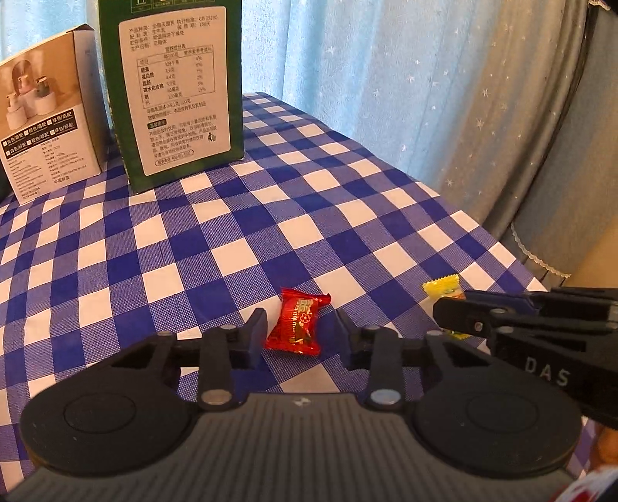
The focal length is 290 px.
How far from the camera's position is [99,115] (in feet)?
0.911

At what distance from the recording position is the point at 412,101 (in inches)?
24.13

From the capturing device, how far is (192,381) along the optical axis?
13.9cm

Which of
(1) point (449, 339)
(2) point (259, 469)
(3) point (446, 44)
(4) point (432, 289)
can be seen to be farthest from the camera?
(3) point (446, 44)

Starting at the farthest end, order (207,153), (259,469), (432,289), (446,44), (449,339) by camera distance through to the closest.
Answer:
(446,44), (207,153), (432,289), (449,339), (259,469)

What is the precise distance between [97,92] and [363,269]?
1.259 feet

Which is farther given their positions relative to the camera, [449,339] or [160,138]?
[160,138]

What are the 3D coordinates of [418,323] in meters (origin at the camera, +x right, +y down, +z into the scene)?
(0.080, 0.054, 0.179)

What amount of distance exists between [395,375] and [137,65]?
0.859 feet

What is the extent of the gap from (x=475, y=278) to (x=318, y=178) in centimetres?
17.5

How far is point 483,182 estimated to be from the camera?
0.877m

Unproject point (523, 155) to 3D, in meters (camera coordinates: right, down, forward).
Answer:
(0.800, -0.320, 0.770)

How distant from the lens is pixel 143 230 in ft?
0.700

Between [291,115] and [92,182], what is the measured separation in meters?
0.295

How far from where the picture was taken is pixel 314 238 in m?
0.224

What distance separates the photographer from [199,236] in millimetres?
214

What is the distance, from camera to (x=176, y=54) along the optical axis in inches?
7.31

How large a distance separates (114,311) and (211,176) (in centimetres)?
16.2

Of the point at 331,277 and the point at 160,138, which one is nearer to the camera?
the point at 331,277

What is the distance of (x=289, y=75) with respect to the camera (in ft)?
1.796

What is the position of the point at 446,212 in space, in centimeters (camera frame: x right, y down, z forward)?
(14.9, -3.2, 26.8)

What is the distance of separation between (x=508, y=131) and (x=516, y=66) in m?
0.232

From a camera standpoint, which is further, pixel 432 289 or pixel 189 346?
pixel 432 289
